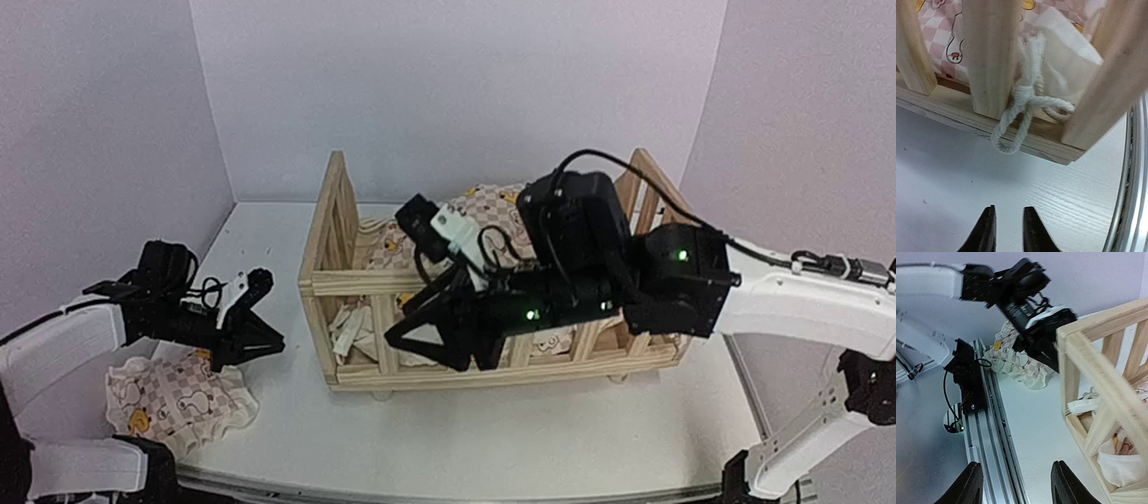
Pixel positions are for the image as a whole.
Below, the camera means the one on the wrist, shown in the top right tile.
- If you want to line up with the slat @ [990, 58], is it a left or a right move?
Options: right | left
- left
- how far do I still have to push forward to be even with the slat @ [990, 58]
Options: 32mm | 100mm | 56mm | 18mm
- 32mm
